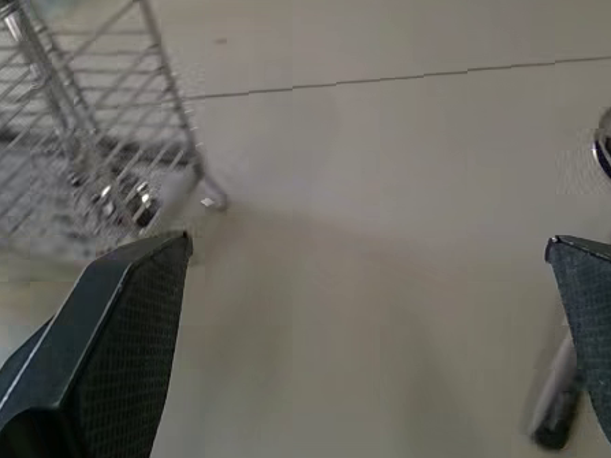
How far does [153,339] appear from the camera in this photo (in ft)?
0.258

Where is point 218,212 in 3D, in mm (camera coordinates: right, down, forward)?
(-42, -8, 259)

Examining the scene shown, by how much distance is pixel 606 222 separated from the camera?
209 millimetres

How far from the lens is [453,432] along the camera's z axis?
6.60 inches

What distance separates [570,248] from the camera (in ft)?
0.315

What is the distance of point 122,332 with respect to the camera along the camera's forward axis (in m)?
0.068

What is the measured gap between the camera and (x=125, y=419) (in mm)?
68

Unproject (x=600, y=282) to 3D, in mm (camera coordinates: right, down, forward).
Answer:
(46, 8, 86)

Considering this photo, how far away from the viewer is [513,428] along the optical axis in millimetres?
164

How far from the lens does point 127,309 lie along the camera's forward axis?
0.231ft

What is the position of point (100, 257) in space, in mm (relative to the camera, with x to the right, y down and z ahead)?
(-30, 4, 79)

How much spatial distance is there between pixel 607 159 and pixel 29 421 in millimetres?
241

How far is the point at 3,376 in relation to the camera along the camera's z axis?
0.059m
